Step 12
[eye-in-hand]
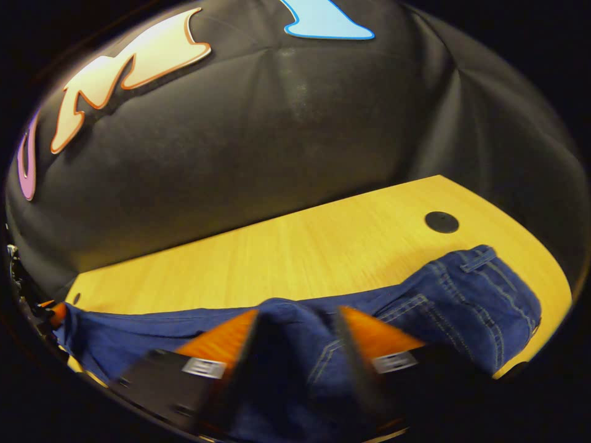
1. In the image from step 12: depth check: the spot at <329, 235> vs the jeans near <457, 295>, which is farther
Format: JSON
{"estimate": "spot at <329, 235>"}
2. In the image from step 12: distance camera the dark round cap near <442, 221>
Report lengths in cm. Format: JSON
{"estimate_cm": 25}
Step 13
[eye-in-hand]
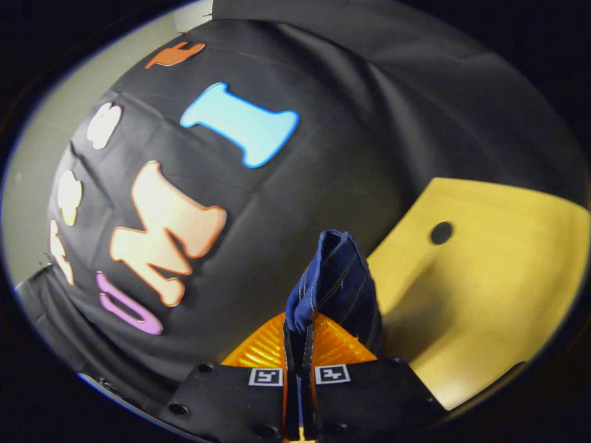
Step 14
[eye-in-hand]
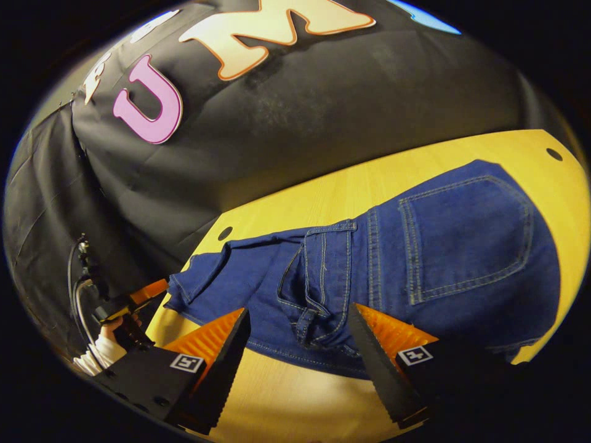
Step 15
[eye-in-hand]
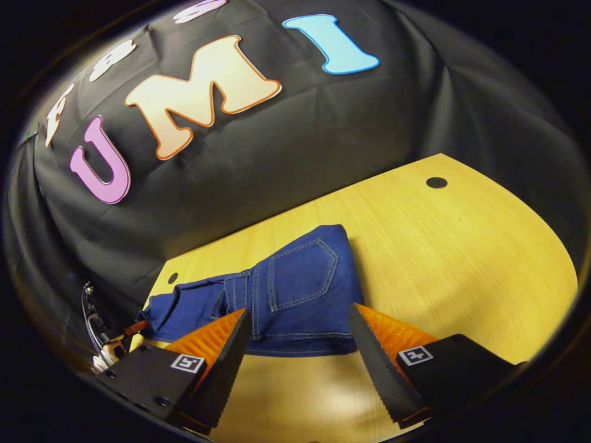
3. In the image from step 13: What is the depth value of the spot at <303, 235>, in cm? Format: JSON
{"estimate_cm": 47}
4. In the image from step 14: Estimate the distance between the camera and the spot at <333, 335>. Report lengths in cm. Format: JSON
{"estimate_cm": 15}
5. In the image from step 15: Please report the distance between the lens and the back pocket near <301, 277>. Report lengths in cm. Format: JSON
{"estimate_cm": 32}
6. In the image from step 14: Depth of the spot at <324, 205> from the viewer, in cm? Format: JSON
{"estimate_cm": 39}
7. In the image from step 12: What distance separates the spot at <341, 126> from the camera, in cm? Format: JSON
{"estimate_cm": 31}
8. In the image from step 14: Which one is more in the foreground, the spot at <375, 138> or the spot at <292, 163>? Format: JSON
{"estimate": "spot at <375, 138>"}
